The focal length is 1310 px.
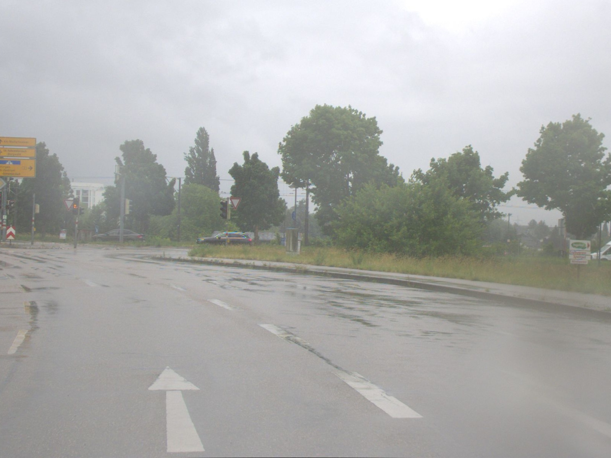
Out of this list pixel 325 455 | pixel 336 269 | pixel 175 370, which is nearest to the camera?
pixel 325 455

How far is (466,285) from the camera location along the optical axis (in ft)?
116

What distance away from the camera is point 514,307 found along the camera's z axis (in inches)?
1101

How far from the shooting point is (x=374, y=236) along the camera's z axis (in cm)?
7268

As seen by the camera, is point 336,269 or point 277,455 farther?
point 336,269

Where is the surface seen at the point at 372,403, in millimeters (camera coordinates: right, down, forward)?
(590, 1520, 11468)

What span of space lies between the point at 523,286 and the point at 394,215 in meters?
39.2

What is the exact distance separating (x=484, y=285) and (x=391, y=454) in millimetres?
26207

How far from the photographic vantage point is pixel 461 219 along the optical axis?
73.1 meters

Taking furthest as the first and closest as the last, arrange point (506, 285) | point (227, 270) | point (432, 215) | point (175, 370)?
point (432, 215) → point (227, 270) → point (506, 285) → point (175, 370)

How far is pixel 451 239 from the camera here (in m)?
72.1

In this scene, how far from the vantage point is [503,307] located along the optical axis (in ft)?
93.0

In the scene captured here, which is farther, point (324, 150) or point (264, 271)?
point (324, 150)

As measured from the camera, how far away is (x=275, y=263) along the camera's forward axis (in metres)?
54.7

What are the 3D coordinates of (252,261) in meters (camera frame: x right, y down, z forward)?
(-2.33, 1.41, 57.69)

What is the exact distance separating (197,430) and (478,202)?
6523 centimetres

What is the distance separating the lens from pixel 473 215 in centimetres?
7437

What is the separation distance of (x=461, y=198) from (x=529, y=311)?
4613 cm

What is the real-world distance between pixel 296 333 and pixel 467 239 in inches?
2118

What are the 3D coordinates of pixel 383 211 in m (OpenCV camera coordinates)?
(4.38, -0.98, 73.83)

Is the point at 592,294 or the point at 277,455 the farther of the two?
the point at 592,294

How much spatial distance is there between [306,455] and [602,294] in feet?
68.6

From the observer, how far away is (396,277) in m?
41.5
